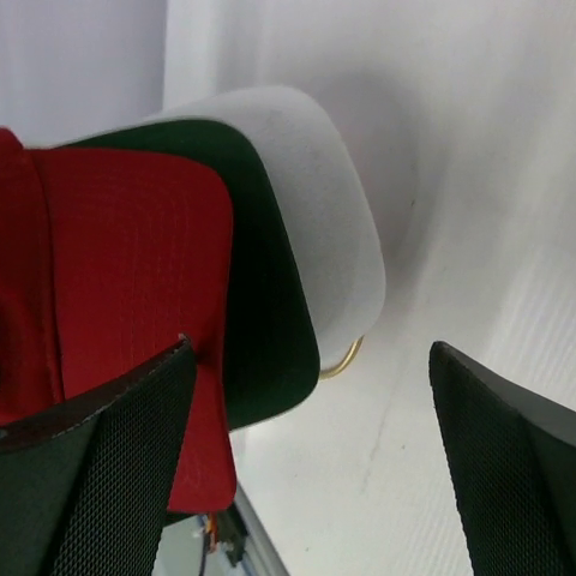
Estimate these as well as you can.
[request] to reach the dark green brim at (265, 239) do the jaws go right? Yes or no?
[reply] no
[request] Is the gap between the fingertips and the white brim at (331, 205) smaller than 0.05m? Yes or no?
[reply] no
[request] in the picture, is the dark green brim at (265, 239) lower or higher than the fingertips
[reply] higher
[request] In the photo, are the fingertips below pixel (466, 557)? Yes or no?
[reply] no
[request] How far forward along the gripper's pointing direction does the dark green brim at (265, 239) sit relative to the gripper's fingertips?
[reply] 0.060m
